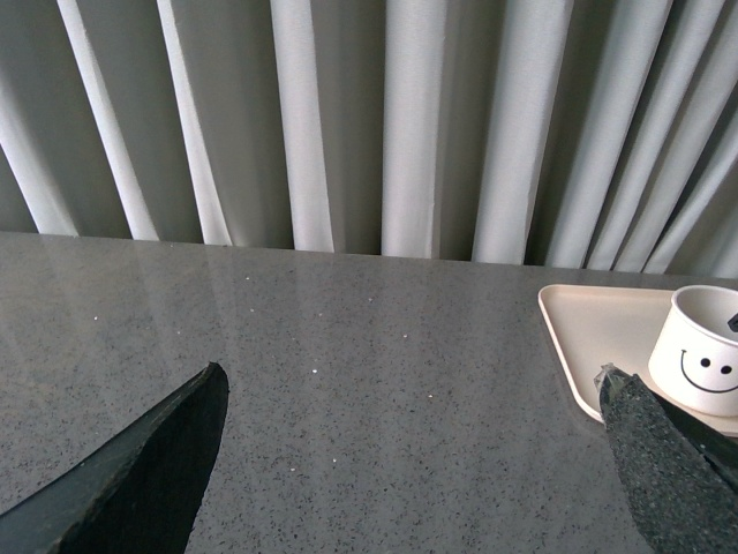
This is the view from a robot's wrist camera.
The real-world distance between the point at 186,184 and the point at 436,233 is approximately 0.38 m.
In this image, the depth of the point at 436,233 is roughly 0.65 m.
Taking depth into account, the point at 277,277 and the point at 43,83 are 0.41 m apart.
The distance separating the point at 31,163 and the point at 573,417 is roughly 0.76 m.
Of the point at 573,417 and the point at 31,163, the one in front from the camera's view is the point at 573,417.
Comparing the point at 370,376 with the point at 43,83, the object at greater depth is the point at 43,83.
From the viewpoint of this photo, the point at 277,277 is 0.62 m away.
From the viewpoint of this photo, the point at 186,184 is 0.68 m away.
